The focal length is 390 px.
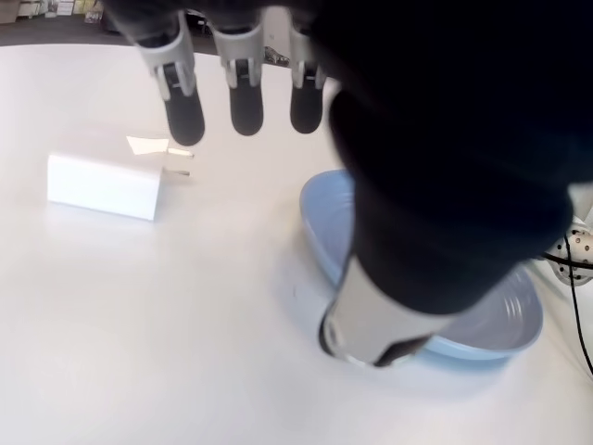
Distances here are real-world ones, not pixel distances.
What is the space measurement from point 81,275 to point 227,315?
0.065 metres

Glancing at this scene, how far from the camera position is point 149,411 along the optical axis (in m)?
0.105

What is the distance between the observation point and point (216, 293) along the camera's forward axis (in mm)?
163

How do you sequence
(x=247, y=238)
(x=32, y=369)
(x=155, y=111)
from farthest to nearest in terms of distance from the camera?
(x=155, y=111)
(x=247, y=238)
(x=32, y=369)

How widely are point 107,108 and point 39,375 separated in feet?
0.849

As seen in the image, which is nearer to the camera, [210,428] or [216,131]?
[210,428]

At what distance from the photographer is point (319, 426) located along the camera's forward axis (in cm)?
12.3

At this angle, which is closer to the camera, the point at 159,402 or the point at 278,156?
the point at 159,402

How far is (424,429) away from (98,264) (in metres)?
0.153

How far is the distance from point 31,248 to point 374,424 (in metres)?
0.161

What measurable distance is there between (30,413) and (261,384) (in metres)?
0.085

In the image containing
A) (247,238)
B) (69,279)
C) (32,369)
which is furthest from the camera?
(247,238)

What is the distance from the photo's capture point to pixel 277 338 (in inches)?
6.02

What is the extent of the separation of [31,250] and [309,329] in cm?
13.0

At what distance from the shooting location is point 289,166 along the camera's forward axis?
0.310 meters

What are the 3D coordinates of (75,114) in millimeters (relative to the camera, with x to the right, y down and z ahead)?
(-177, -93, 261)

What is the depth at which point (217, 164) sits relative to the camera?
0.881 ft

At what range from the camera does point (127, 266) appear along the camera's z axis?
0.512ft

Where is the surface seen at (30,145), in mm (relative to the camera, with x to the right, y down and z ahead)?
(-176, -57, 202)

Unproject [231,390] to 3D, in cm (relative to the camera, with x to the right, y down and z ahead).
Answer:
(-2.2, 5.6, 12.5)

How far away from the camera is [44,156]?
19.9cm

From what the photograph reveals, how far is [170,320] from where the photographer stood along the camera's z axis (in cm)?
14.1

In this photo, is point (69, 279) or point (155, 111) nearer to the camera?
point (69, 279)
